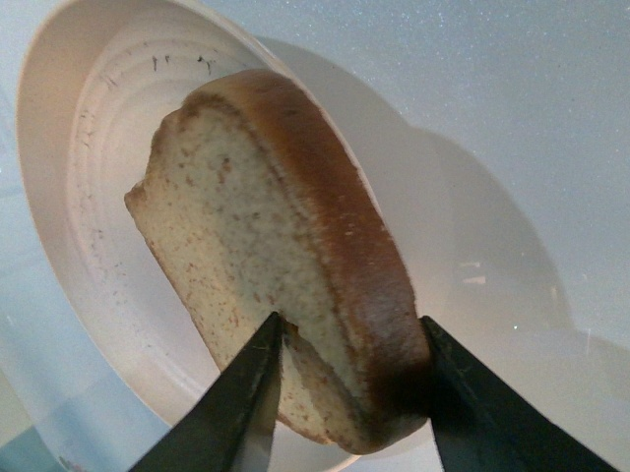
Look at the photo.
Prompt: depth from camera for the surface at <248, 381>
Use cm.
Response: 7.3 centimetres or so.

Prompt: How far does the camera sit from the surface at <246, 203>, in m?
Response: It's roughly 0.093 metres from the lens.

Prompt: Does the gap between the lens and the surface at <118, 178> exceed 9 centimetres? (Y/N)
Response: Y

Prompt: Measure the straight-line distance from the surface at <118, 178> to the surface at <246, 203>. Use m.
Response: Somewhere around 0.145 metres.

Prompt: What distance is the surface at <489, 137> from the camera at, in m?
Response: Estimated at 0.119 metres.

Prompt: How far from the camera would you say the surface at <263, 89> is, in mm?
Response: Approximately 86 millimetres.

